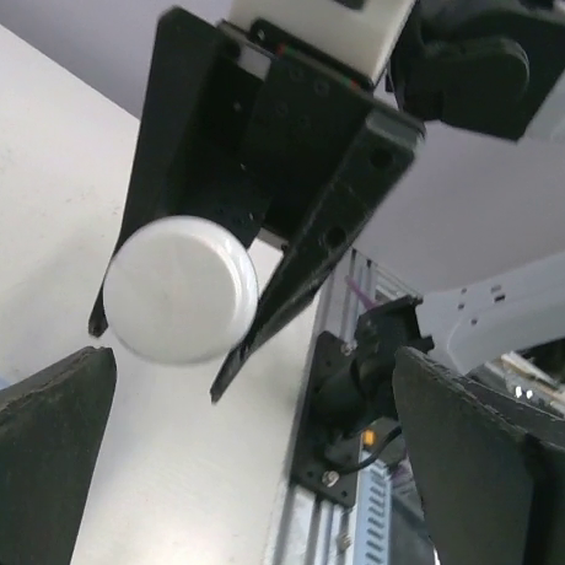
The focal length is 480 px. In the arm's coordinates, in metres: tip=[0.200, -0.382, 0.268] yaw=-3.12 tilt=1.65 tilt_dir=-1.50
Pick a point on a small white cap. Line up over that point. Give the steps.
Small white cap: at (181, 288)
Where the gripper would land: (53, 563)
Gap right in the picture ≈ -0.030 m (measured parallel to the ground, though from here the point appears right of the landing spot)
Gap up in the picture ≈ 0.005 m
Picture right, in the arm's axes = (cos(yaw), sin(yaw)) = (cos(-3.12), sin(-3.12)) = (-1.000, -0.022)
Picture up, in the arm's axes = (-sin(yaw), cos(yaw)) = (0.022, -1.000)
Move = gap right × picture right + gap up × picture up = -0.030 × (-1.000, -0.022) + 0.005 × (0.022, -1.000) = (0.030, -0.004) m
New position = tip + move = (0.200, -0.382) + (0.030, -0.004) = (0.230, -0.386) m
Distance to move = √(0.030² + (-0.004)²) = 0.030 m
Lined up to begin with (within 0.02 m)? 0.030 ≥ 0.02, so no
